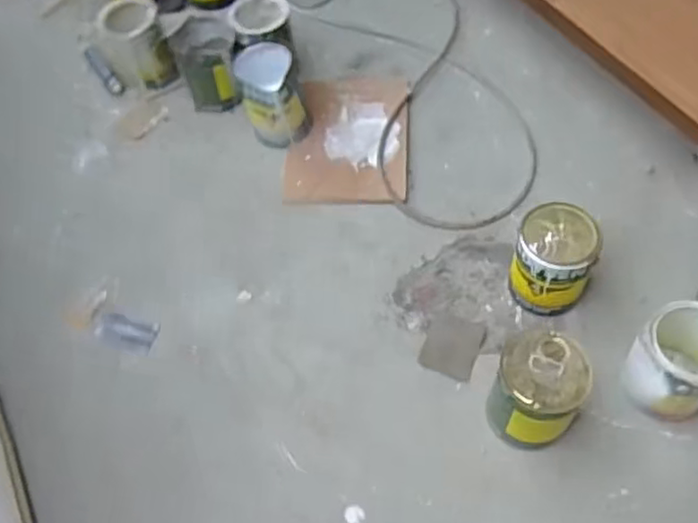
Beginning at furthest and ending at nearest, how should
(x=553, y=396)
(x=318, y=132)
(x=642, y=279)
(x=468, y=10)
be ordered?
(x=468, y=10)
(x=318, y=132)
(x=642, y=279)
(x=553, y=396)

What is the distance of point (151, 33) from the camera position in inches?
67.15

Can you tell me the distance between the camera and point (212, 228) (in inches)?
63.25

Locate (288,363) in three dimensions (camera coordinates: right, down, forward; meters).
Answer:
(-0.128, 0.214, 1.434)

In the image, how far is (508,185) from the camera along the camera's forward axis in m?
1.63

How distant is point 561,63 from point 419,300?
2.632 ft

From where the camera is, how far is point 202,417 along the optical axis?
4.493ft

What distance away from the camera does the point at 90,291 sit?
5.006 ft

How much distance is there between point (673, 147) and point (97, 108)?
1.45 metres

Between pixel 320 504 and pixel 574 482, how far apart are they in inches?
18.63

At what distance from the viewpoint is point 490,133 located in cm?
171.9

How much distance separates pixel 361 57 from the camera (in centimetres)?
185.1

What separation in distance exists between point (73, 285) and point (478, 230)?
92.8 cm

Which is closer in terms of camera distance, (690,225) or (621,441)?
(621,441)

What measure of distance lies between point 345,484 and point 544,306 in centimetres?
54.3

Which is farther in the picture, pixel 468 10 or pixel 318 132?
pixel 468 10

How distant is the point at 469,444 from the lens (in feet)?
4.34

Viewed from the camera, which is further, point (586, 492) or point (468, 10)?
point (468, 10)

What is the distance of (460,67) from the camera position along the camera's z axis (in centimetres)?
182.0

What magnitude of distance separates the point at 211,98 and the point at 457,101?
63.1 cm

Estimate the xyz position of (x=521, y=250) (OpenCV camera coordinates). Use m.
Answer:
(0.337, -0.022, 1.327)

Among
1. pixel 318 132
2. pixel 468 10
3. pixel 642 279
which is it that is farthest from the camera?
pixel 468 10

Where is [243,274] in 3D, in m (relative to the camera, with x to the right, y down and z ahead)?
(-0.240, 0.030, 1.546)
